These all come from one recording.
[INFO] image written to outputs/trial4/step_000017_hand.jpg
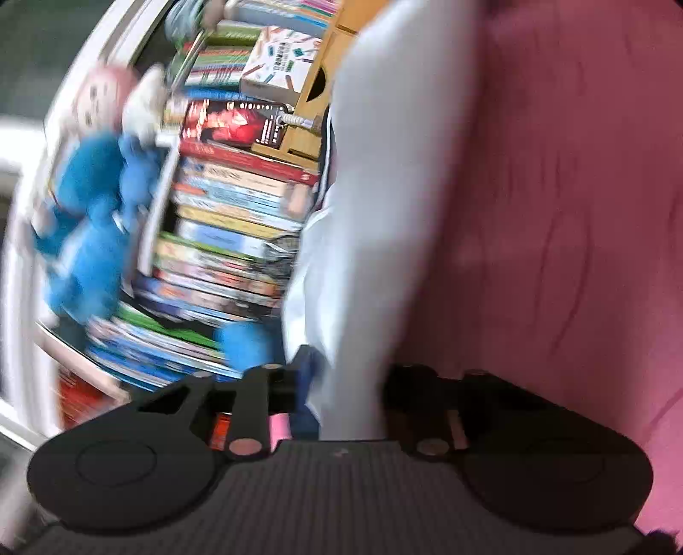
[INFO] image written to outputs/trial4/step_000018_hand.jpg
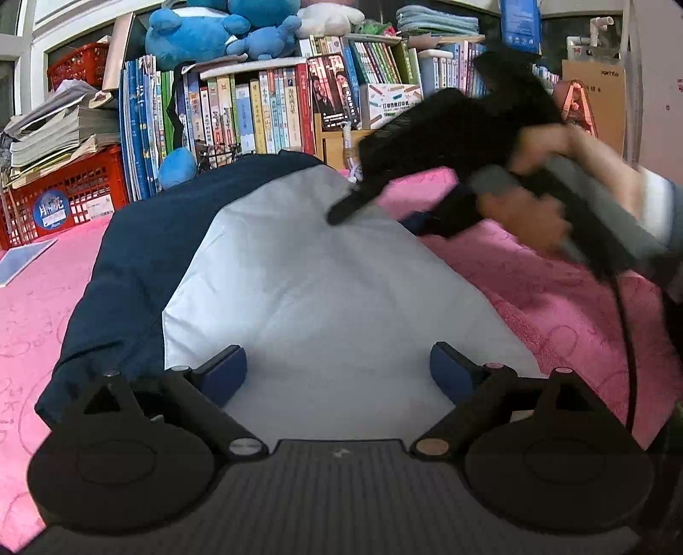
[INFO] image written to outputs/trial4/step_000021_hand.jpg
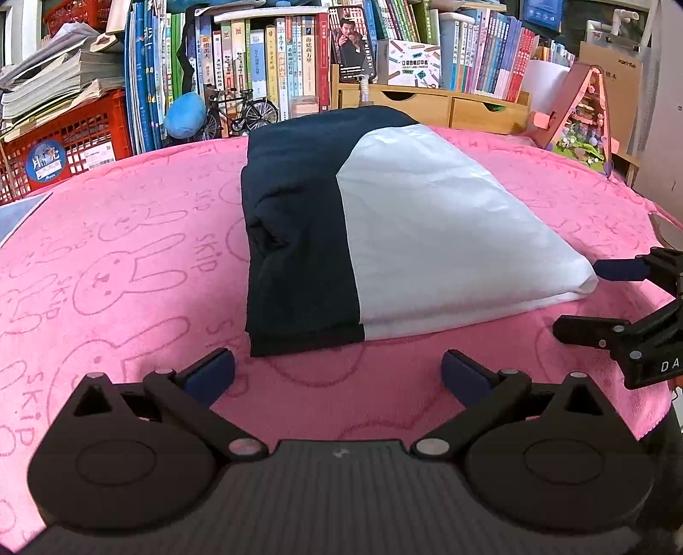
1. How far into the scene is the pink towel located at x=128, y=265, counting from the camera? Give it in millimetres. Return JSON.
{"answer_mm": 213}
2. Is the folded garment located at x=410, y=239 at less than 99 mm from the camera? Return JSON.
{"answer": false}
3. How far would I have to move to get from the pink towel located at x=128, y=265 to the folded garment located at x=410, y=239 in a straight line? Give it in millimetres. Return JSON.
{"answer_mm": 210}
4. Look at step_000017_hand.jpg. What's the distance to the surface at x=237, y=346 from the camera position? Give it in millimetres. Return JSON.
{"answer_mm": 372}
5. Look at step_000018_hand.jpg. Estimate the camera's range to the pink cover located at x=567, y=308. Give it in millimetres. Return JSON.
{"answer_mm": 195}
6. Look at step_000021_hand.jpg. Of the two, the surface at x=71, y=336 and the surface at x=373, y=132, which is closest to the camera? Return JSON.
{"answer": "surface at x=71, y=336"}
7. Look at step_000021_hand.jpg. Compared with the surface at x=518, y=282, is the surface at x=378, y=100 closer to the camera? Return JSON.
{"answer": false}
